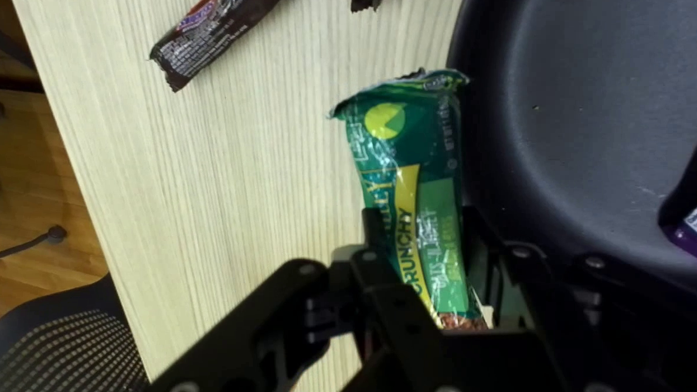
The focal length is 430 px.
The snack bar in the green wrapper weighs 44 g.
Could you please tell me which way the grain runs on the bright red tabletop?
The tabletop is pale wood-toned, not red.
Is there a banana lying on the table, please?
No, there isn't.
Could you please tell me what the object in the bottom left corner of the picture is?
It appears to be part of a black chair with a perforated, mesh-like surface.
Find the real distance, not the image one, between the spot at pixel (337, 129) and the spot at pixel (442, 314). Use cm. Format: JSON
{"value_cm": 16.0}
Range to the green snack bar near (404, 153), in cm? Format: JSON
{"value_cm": 14.4}
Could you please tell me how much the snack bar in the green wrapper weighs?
44 g
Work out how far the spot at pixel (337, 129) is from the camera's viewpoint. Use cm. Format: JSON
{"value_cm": 28.6}
